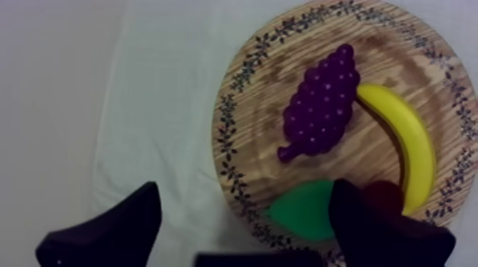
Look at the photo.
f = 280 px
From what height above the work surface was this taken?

0.320 m

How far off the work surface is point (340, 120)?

0.041 m

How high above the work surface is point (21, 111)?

0.155 m

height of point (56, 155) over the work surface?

0.076 m

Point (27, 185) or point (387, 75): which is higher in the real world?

point (27, 185)

